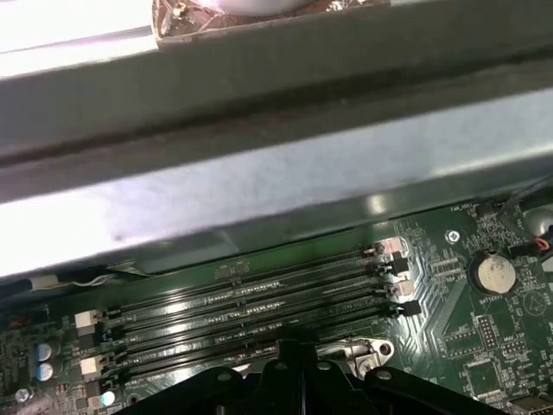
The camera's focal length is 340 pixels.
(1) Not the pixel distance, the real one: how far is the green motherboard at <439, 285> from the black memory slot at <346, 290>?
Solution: 5.0 centimetres
